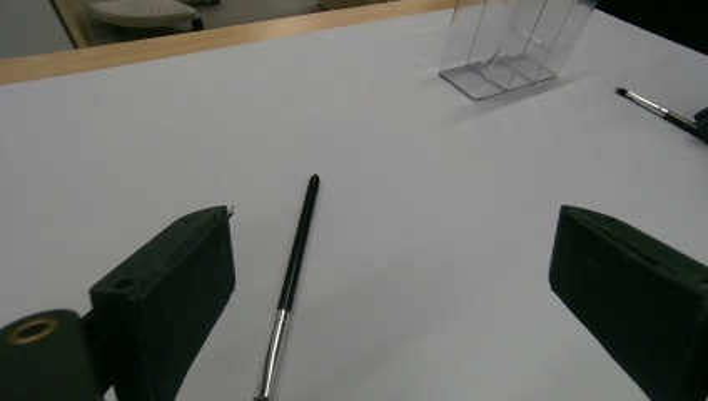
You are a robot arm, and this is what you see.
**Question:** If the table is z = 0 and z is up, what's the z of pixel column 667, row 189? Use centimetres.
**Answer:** About 0.0 cm

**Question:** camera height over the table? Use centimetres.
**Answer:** About 17.8 cm

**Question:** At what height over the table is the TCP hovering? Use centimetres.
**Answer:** About 9.2 cm

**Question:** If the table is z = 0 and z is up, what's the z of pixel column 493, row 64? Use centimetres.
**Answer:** About 3.6 cm

